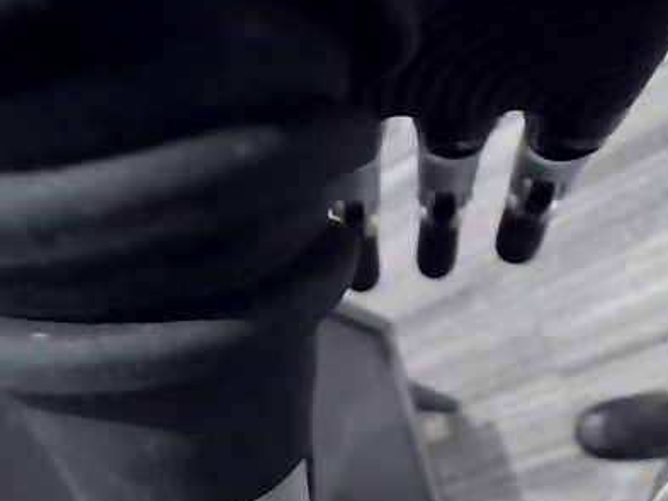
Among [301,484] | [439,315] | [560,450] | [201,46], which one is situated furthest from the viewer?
[439,315]

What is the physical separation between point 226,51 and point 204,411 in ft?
0.121

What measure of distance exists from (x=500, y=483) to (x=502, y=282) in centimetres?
24.3

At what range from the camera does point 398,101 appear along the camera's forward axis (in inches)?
3.32

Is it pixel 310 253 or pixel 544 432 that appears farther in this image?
pixel 544 432

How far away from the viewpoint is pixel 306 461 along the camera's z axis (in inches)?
3.05

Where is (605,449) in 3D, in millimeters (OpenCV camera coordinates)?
(291, 210, 501)

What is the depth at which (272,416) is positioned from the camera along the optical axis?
2.52 inches

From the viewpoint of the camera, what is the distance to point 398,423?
0.429m

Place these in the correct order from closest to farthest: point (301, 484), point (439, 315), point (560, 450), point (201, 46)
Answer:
point (201, 46), point (301, 484), point (560, 450), point (439, 315)

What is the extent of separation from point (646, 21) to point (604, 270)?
55.8 centimetres

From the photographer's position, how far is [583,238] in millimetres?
585

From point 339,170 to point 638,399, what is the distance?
570mm

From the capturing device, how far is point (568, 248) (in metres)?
0.592

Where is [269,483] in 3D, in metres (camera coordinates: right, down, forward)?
(-0.009, 0.032, 0.068)

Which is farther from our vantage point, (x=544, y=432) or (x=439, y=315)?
(x=439, y=315)

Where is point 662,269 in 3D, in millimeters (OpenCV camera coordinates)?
(355, 18, 526)

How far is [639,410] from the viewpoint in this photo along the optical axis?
494 millimetres

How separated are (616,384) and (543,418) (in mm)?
88

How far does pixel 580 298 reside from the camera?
1.857 feet

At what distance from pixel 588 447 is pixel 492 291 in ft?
0.709

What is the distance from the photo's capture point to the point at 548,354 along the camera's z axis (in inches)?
22.31
